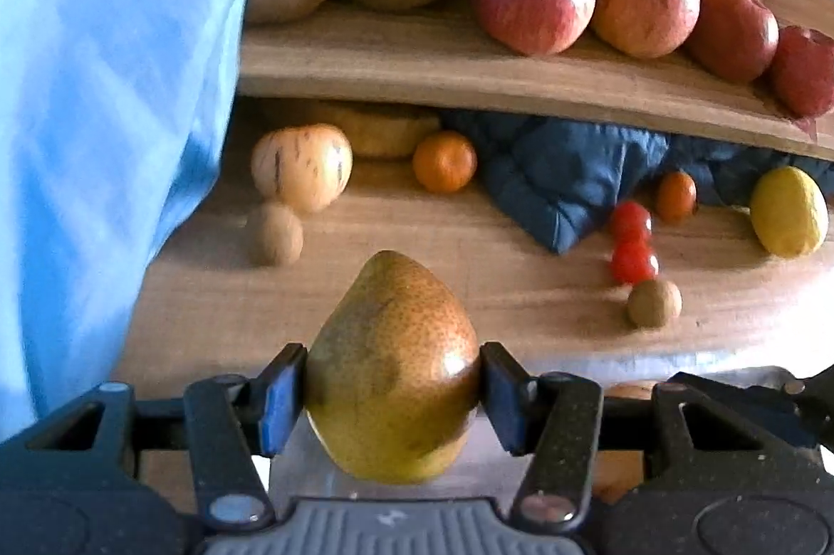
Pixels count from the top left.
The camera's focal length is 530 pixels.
Which of the pale round fruit near x=788, y=207 or the brownish-yellow pear would a right-to-left scan of the image pass over first?
Options: the brownish-yellow pear | the pale round fruit
the pale round fruit
In a coordinate system for this image where y increases upward, would the brownish-yellow pear get a lower y value than the pale round fruit near x=788, y=207?
Options: no | yes
yes
Which side of the brownish-yellow pear, left or right from the camera's view, can a gripper come in from sideways with no risk of bumping the pale round fruit near x=788, y=207?
Options: right | left
left
Would a student be correct in claiming the camera is closer to the speckled orange fruit near x=444, y=162 than to the brownish-yellow pear?
Options: no | yes
no
Measuring distance in pixels from the image's bottom edge, which of the brownish-yellow pear or the speckled orange fruit near x=444, y=162 is farther?
Options: the speckled orange fruit | the brownish-yellow pear
the speckled orange fruit
